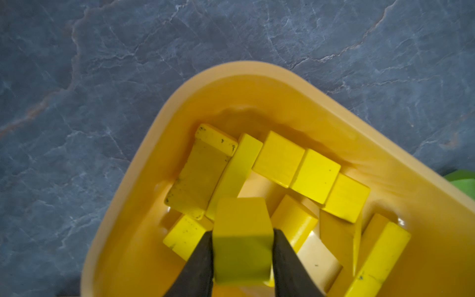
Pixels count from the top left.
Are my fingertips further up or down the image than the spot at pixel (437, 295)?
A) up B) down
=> A
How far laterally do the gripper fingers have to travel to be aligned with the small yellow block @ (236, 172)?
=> Left: 0.2 centimeters
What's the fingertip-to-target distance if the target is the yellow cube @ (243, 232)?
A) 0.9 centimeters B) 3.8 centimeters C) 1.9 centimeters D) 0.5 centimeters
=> C
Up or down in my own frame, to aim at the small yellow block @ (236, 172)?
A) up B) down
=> A
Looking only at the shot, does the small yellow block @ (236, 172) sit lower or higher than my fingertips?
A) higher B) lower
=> A
